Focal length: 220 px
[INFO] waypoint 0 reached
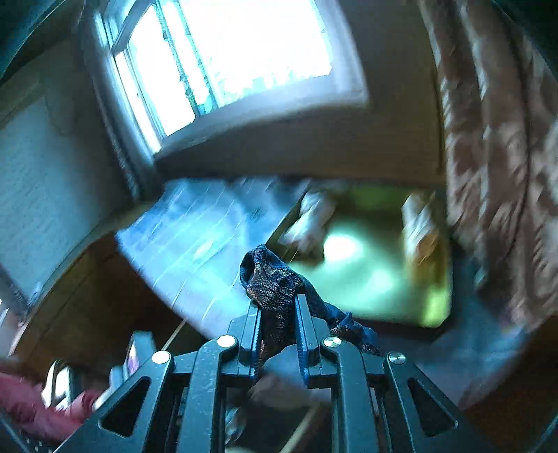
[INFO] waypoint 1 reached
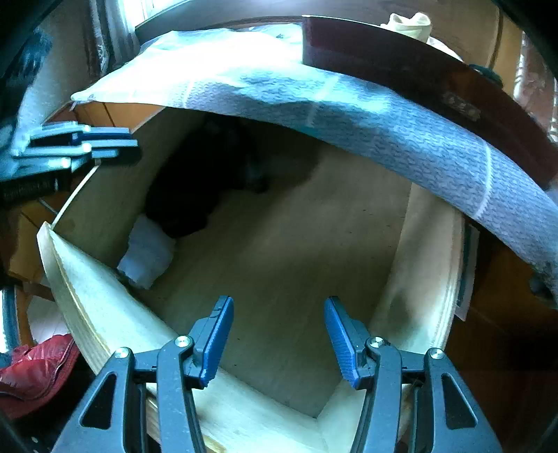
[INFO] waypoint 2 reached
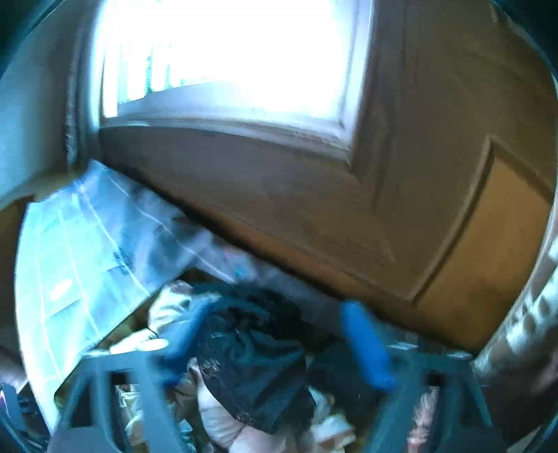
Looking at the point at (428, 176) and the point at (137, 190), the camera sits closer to the point at (428, 176).
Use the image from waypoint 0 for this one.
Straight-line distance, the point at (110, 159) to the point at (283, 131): 128 centimetres.
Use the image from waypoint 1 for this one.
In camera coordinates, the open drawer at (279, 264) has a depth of 23 centimetres.
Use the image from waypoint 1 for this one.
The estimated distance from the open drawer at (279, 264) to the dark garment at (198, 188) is 14 centimetres.
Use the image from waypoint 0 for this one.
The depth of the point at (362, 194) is 42 centimetres.
